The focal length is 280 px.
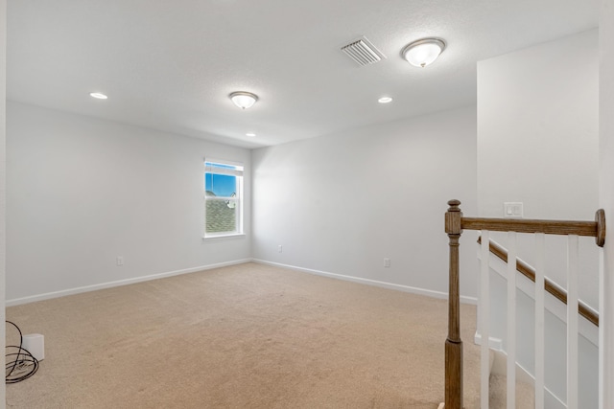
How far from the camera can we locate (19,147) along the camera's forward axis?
131 inches

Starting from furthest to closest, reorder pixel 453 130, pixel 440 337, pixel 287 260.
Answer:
1. pixel 287 260
2. pixel 453 130
3. pixel 440 337

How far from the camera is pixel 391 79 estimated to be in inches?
107

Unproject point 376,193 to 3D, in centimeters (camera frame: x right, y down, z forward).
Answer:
(105, -16, 418)

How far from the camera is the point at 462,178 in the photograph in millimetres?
3467

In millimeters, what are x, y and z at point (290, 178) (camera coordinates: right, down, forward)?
(-319, -492, 5273)

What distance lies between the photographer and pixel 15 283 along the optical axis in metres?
3.29

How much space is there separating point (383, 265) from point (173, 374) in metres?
2.99

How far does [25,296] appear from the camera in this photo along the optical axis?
3.36 meters

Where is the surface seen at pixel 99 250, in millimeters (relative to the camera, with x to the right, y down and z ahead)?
(-2939, 652, 3926)

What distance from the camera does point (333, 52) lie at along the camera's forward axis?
7.34ft

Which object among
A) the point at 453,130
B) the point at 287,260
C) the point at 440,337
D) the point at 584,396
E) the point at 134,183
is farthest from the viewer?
the point at 287,260

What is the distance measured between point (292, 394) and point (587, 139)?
2.65 m

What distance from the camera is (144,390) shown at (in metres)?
1.79

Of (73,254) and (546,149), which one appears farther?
(73,254)

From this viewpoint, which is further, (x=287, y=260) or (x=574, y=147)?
(x=287, y=260)

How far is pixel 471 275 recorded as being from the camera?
3.41 meters

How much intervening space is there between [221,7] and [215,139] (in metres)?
3.58

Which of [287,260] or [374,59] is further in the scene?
[287,260]

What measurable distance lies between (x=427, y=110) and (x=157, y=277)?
471cm

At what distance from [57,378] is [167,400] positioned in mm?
903

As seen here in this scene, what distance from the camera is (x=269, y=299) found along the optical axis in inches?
138

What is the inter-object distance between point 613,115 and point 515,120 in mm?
1309
